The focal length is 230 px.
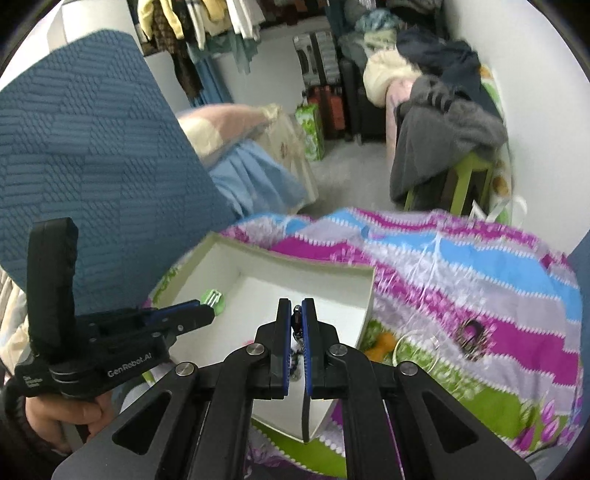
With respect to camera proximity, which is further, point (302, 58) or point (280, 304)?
point (302, 58)

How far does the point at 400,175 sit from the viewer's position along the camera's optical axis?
2.523ft

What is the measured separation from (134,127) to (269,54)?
201.2 centimetres

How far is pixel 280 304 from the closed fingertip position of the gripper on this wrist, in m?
0.018

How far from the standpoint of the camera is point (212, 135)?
1.290 ft

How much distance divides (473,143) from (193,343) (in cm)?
76.9

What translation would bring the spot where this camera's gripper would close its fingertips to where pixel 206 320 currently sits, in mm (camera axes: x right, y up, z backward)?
(-74, -26, -45)

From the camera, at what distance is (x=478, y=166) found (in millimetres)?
467

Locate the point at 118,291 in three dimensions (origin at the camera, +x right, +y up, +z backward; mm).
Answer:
(-238, -62, -238)

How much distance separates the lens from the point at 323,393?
65 millimetres

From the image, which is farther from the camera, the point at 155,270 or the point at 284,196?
the point at 284,196

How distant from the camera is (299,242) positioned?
1.262 feet

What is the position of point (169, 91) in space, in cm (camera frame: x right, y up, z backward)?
(-122.8, 154.5, -161.2)

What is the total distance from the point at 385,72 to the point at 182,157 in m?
1.030

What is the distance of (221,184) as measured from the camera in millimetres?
422

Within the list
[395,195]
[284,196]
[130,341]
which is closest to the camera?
[130,341]

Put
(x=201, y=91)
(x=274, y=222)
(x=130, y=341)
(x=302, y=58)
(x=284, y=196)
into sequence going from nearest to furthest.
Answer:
(x=130, y=341) < (x=274, y=222) < (x=284, y=196) < (x=302, y=58) < (x=201, y=91)

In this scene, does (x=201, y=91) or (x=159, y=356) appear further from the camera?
(x=201, y=91)

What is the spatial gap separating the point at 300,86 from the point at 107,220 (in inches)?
82.70

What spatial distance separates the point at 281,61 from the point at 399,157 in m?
1.635

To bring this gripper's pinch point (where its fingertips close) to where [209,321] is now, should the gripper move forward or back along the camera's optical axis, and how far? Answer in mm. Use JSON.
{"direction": "forward", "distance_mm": 48}

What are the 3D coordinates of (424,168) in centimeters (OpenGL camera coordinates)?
(40.4, 24.0, -58.3)

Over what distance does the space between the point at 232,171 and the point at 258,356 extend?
17.39 inches

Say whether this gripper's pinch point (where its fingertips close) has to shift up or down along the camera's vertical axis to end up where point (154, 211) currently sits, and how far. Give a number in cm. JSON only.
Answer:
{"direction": "up", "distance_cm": 8.8}

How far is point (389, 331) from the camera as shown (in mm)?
266

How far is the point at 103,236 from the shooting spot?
8.49 inches

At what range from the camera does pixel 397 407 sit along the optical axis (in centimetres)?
5.5
